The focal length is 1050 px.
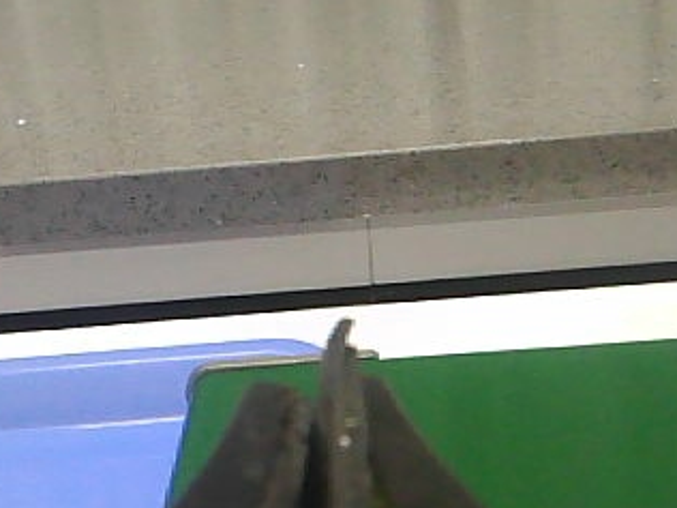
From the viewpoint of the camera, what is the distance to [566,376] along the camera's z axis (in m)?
0.416

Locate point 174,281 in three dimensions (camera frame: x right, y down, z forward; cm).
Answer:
(-9.7, 1.6, 62.1)

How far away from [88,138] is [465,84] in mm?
244

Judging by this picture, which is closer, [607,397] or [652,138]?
[607,397]

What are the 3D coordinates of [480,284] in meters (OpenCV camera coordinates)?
(0.084, 0.018, 0.625)

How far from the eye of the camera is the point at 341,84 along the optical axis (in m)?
0.704

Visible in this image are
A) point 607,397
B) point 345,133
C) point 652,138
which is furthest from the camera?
point 345,133

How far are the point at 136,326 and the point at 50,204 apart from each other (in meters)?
0.087

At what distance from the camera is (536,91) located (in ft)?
2.157

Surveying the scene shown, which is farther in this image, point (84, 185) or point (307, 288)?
point (307, 288)

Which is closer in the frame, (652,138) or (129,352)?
(129,352)

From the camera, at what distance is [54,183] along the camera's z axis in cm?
58.4

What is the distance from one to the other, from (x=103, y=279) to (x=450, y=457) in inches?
11.99

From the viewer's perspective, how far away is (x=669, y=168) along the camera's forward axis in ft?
1.918

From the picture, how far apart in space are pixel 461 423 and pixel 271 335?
216 mm

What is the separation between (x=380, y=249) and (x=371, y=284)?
0.024 metres

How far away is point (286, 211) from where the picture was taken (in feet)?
1.955

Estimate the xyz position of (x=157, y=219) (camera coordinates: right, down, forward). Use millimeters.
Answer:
(-103, -20, 596)

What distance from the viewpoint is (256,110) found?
67.0cm

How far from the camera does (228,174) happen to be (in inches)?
22.99

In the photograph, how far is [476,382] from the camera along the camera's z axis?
419 millimetres

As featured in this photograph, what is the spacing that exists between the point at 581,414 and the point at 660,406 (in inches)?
1.14

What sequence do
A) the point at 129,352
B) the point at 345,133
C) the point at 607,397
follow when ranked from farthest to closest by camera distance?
the point at 345,133
the point at 129,352
the point at 607,397
